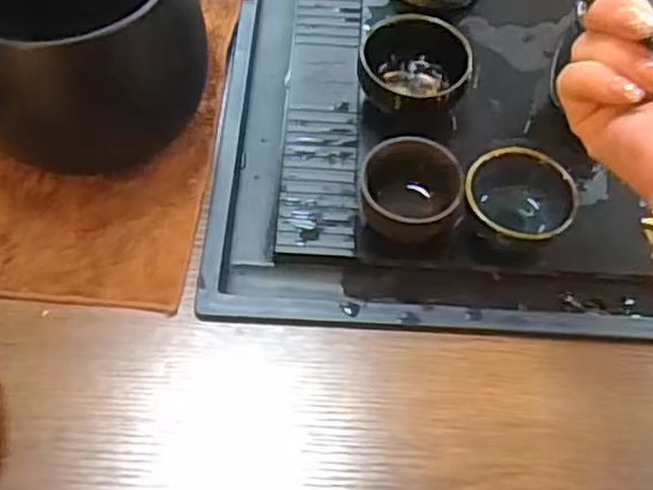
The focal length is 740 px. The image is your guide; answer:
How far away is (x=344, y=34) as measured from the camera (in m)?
0.550

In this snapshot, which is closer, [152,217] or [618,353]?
[618,353]

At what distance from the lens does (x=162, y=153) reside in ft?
1.561

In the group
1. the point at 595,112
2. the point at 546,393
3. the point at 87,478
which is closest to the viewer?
the point at 595,112

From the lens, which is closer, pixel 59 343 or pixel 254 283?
pixel 59 343

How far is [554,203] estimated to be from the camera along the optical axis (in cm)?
45.2

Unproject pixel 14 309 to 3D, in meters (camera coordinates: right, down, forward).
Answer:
(-0.177, 0.036, 0.413)

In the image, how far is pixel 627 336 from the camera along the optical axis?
411 millimetres

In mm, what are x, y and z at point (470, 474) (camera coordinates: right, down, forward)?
(73, 117, 383)

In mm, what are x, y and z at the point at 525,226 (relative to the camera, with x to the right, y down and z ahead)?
(121, -12, 455)

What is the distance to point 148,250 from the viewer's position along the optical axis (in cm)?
44.0

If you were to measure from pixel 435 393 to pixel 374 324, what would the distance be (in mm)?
51

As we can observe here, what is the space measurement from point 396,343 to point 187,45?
21.6cm

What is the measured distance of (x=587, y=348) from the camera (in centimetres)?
41.4

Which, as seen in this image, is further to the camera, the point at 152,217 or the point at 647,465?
the point at 152,217

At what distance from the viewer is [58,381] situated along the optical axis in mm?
389

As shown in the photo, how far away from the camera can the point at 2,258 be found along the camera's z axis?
43.3 cm

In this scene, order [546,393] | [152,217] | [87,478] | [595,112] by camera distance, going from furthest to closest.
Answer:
[152,217] → [546,393] → [87,478] → [595,112]

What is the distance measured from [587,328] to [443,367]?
0.273 feet

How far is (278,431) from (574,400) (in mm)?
158

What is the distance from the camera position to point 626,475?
383 mm

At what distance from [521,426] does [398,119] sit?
0.227m

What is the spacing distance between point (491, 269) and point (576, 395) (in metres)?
0.097
